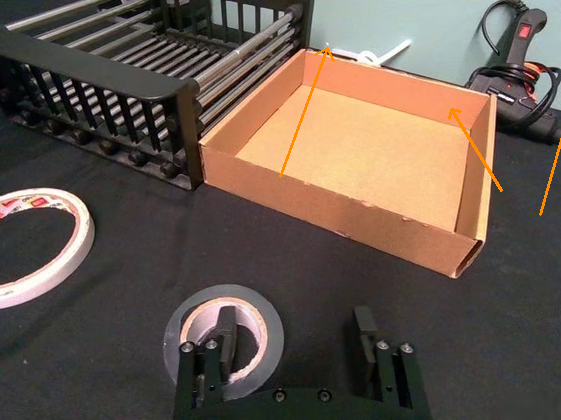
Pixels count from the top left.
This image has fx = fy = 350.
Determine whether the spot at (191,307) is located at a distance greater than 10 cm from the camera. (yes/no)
yes
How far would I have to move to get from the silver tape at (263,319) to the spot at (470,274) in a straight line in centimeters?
14.6 cm
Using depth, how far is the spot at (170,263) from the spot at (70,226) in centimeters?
8.1 cm
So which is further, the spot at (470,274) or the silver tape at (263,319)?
the spot at (470,274)
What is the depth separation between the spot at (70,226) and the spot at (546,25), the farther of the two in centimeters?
11.1 cm
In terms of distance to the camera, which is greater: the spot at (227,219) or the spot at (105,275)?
the spot at (227,219)
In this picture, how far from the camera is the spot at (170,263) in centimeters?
22.6 cm
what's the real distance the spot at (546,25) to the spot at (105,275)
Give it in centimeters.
47.0 cm
